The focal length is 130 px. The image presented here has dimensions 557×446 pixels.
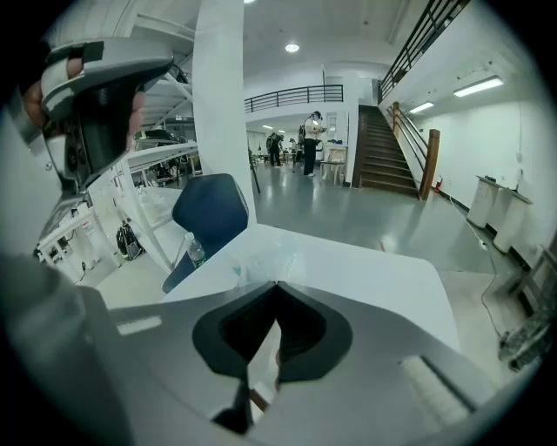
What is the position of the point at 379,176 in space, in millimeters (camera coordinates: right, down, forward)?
(1886, -784, 2035)

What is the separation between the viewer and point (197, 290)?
23.4 centimetres

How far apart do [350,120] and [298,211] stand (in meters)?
1.890

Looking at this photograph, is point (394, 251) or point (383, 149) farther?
point (383, 149)

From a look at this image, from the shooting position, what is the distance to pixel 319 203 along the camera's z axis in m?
1.680

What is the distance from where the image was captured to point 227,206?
633 mm

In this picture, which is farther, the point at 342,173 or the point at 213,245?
the point at 342,173

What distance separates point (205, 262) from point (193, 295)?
93 millimetres

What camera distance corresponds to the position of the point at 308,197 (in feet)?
6.134

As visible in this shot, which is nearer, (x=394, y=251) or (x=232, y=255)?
(x=232, y=255)

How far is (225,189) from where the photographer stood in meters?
0.636

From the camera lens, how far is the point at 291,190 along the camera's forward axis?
2155mm

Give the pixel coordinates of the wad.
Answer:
(262, 260)

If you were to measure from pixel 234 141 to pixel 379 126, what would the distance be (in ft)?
12.647

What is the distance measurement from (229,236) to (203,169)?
0.450m

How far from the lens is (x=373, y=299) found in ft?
0.660

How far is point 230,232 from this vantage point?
635 mm

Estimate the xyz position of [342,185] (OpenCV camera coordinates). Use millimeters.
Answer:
(1147, -585, 2196)
